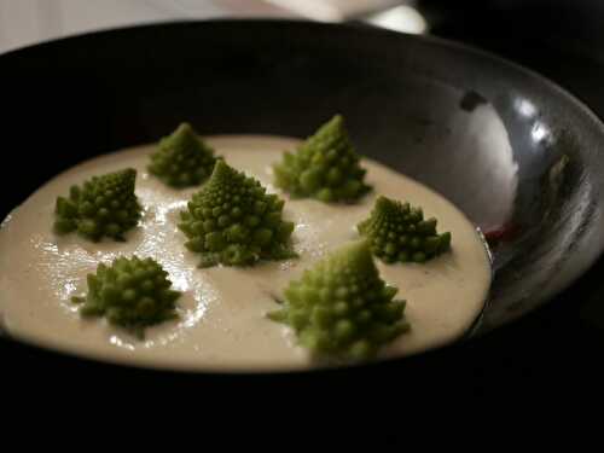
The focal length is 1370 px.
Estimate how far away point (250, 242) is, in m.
0.430
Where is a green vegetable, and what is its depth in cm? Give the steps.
Pixel: (343, 306)
Edge pixels: (269, 313), (404, 309)
Apparent size = sqrt((404 - 269)^2 + (313 - 309)^2) = 135 px
Physical size: about 3.7 cm
Distance = focal length * physical size / apparent size = 1370 * 3.7 / 135 = 37.5 cm
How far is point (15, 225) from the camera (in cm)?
45.0
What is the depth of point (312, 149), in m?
0.475
